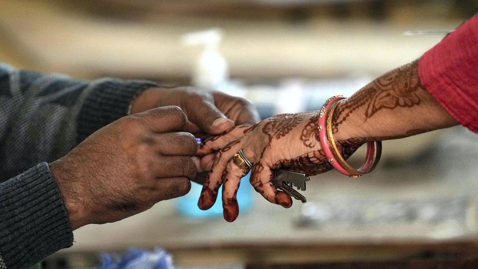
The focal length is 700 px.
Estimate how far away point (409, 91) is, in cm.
52.8
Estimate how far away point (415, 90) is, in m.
0.53
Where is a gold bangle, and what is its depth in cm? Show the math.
Pixel: (334, 145)
Edge pixels: (330, 107), (352, 176)
Span in pixels = √((352 − 330)² + (176 − 107)²) = 72 px
True span ≈ 6.0 cm
Distance = focal length × true span / span in pixels = 700 × 6.0 / 72 = 58.3 cm
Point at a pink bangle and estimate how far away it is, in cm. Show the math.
Pixel: (324, 134)
Edge pixels: (326, 101), (336, 169)
Span in pixels = √((336 − 326)² + (169 − 101)²) = 69 px
True span ≈ 5.7 cm
Distance = focal length × true span / span in pixels = 700 × 5.7 / 69 = 57.8 cm
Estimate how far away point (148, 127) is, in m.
0.58
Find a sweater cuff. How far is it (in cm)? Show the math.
Pixel: (106, 103)
Edge pixels: (78, 128), (143, 80)
Span in pixels = √((143 − 78)² + (128 − 80)²) = 81 px
True span ≈ 8.2 cm
Distance = focal length × true span / span in pixels = 700 × 8.2 / 81 = 70.9 cm
